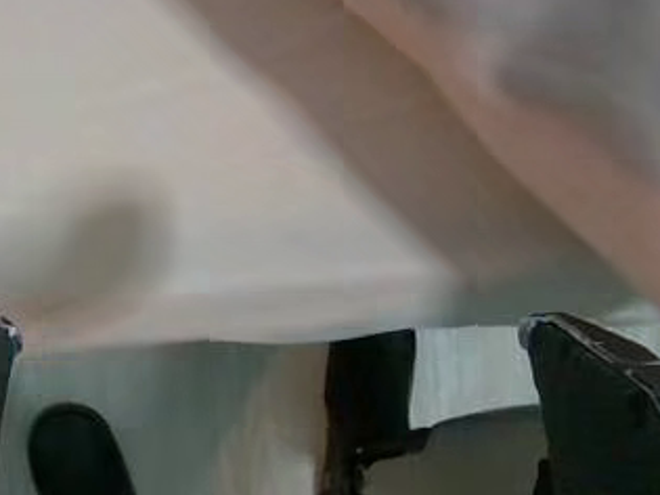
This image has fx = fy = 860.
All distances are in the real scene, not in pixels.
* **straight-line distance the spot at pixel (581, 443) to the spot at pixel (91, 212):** 16.9 cm
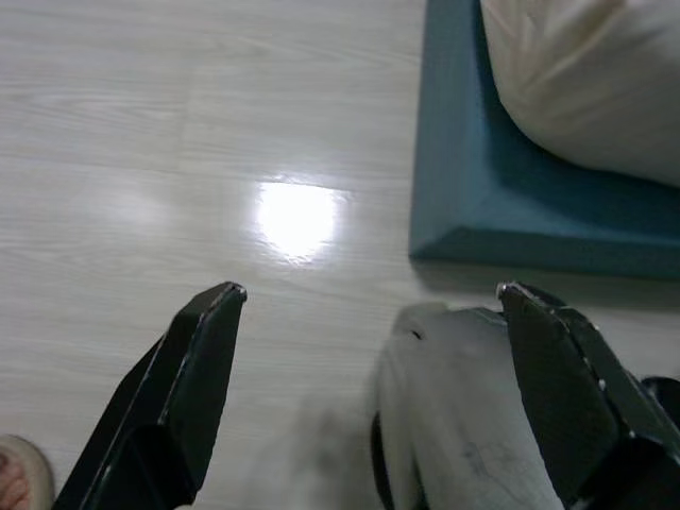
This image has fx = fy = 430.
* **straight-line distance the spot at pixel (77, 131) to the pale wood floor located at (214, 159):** 17.8 cm
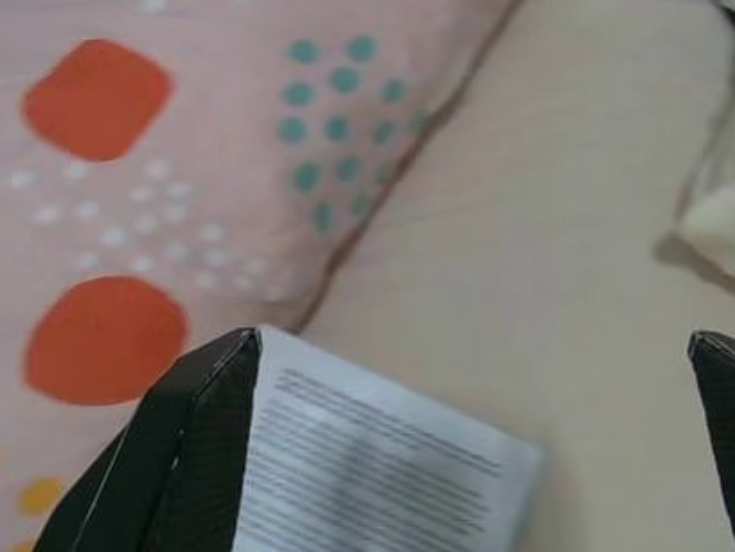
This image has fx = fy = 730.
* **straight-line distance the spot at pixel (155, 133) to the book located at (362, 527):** 20.0 cm
